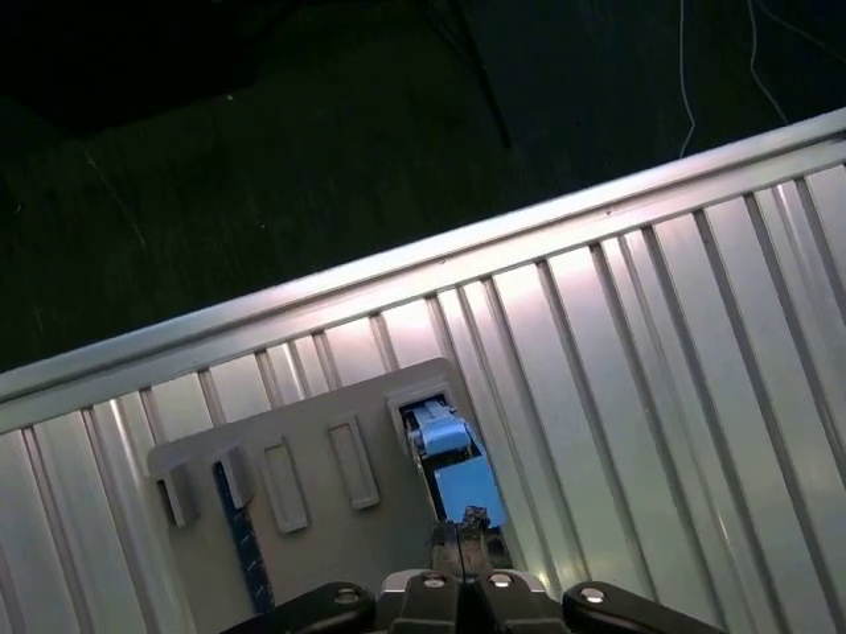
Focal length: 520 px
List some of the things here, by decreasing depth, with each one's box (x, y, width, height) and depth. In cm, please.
gray plastic holder: [148, 359, 327, 275], 33.5 cm
dark blue strap: [213, 462, 62, 152], 31.7 cm
blue plastic clip: [411, 399, 95, 128], 19.3 cm

